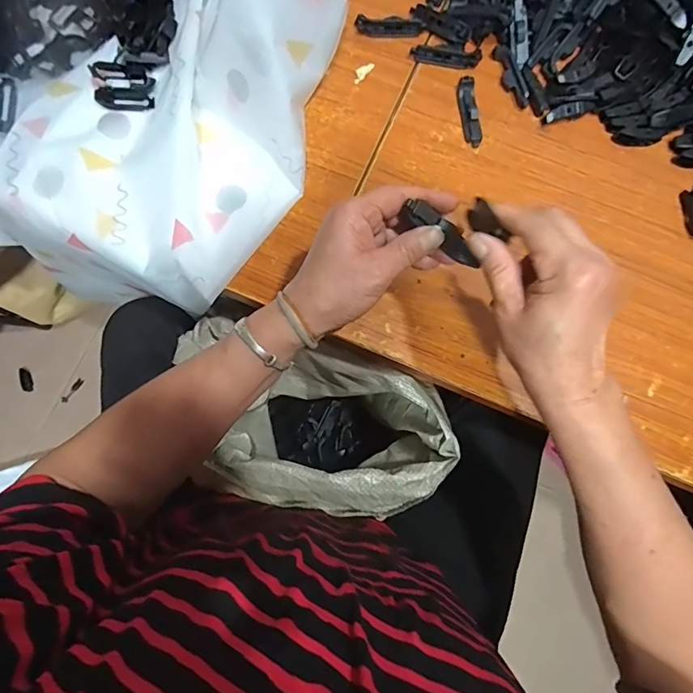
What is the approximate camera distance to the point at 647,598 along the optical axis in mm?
278

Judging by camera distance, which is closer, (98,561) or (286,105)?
(98,561)

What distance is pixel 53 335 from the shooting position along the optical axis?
1.007 metres

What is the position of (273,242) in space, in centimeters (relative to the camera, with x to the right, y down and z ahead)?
(-7.4, -10.4, 46.1)

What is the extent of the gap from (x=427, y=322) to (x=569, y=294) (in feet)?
0.615

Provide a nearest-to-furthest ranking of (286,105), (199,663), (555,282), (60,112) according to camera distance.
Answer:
(199,663) → (555,282) → (286,105) → (60,112)

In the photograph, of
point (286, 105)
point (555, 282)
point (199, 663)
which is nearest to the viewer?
point (199, 663)

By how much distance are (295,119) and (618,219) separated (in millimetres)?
340

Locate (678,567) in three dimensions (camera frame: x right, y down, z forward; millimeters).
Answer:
(201, 135, 279)

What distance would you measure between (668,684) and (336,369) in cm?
38.2

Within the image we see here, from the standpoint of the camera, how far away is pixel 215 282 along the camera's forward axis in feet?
1.456

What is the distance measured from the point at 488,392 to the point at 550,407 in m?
0.147

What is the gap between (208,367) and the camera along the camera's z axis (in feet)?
1.096

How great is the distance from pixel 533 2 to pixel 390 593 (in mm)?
566

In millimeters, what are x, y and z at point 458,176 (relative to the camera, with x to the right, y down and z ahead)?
(117, -177, 477)

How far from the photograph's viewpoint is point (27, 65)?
0.479m

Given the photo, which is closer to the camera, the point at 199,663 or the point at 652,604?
the point at 199,663

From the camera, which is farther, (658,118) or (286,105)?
(658,118)

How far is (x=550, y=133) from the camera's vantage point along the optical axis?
1.619 ft

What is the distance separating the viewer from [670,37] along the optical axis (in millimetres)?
478

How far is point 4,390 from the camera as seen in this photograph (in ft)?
3.224

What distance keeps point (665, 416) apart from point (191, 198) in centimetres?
49.7

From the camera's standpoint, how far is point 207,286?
44.2 centimetres
